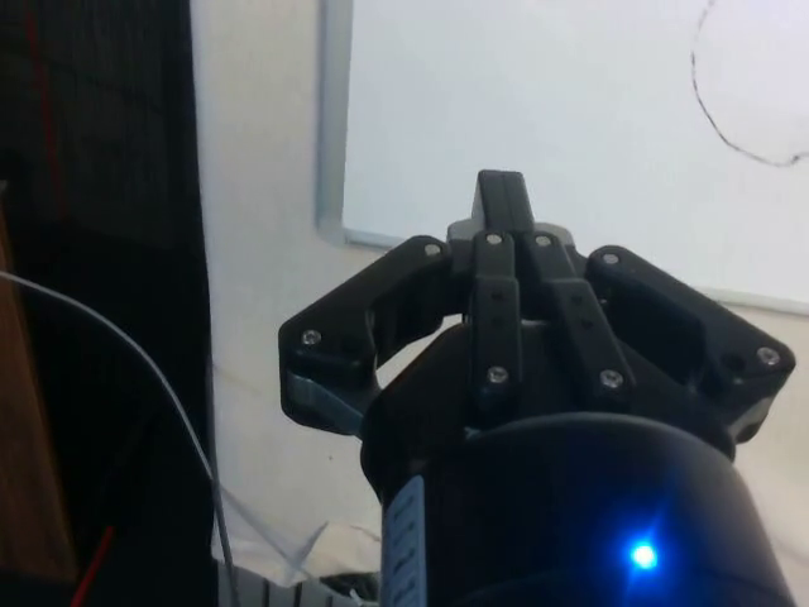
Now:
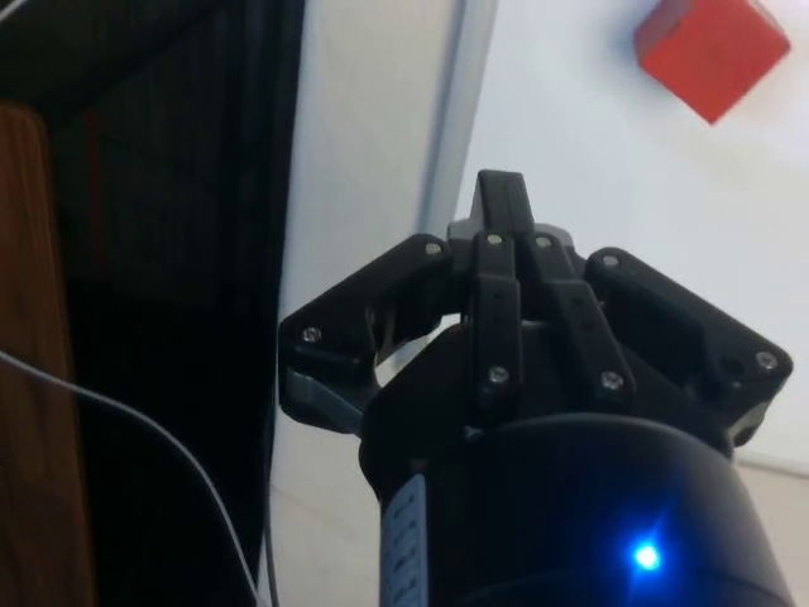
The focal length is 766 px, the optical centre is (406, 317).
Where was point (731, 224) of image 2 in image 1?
[603, 52]
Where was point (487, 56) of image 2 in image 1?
out of view
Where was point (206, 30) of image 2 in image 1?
out of view
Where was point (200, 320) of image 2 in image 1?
[163, 266]
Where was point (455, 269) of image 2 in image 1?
moved
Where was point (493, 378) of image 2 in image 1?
moved
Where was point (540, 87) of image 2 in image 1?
out of view
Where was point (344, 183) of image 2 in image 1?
[236, 40]
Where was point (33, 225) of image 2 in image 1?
out of view
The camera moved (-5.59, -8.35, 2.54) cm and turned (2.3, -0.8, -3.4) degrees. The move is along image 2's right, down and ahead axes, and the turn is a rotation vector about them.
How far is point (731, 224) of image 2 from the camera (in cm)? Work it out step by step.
In image 1: (603, 52)
Lens distortion: small
Without the rotation = (603, 52) rotated by (-2.3, 0.8, 3.4) degrees = (626, 97)
Disparity in y = 97 - 224 = -127 px
Pixels from centre = 97 - 317 = -220 px
Depth = (focal length · move down - pixels from centre · move ahead) / disparity = (766 · (-8.35) - (-220) · 2.54) / (-127) = (-6396.1 - (-558.8)) / (-127) = -5837.3 / (-127) = 46.0 cm
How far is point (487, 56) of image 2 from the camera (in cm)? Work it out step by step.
In image 1: out of view, so can't triangulate
Depth ≈ 43.1 cm
